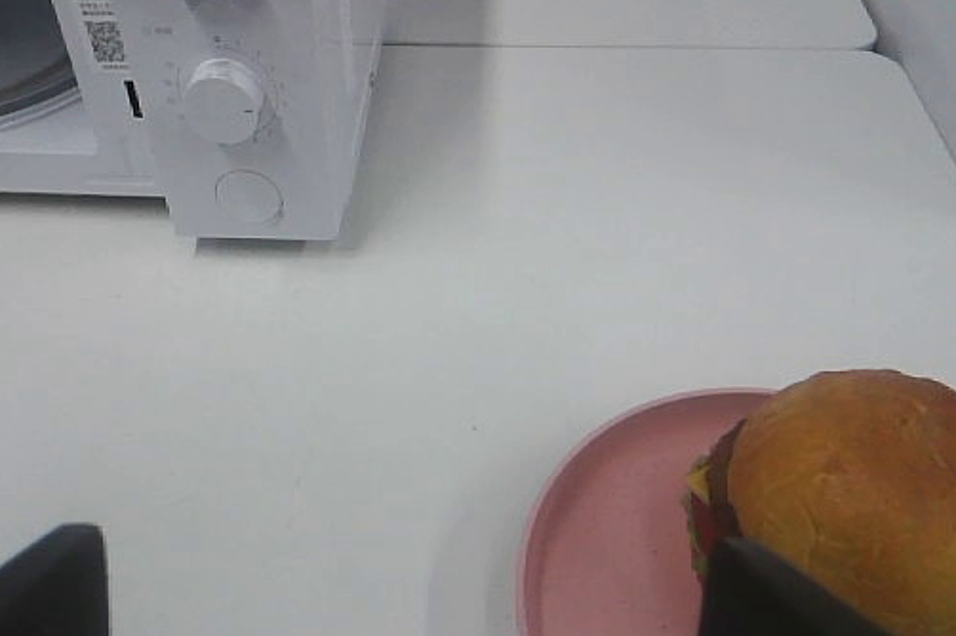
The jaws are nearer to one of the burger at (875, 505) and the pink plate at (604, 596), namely the burger.
